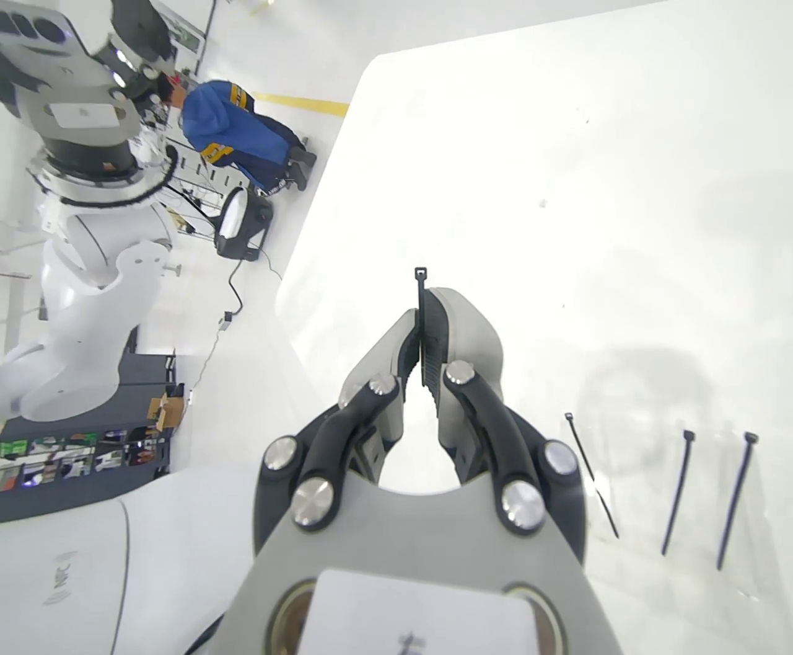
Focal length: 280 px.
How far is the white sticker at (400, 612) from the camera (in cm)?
4.5
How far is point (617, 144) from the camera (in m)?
0.236
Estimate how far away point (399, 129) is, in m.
0.451
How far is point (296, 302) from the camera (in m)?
0.605
